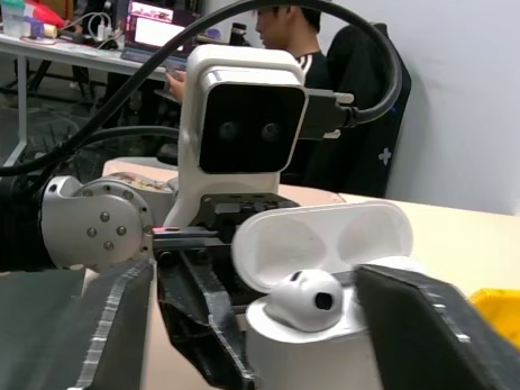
- To pick up the earbud, how wide is it across? Use mm.
- 16 millimeters or so.
- How far back from the lens is the earbud? Use mm.
- The camera is 100 millimeters from the earbud.
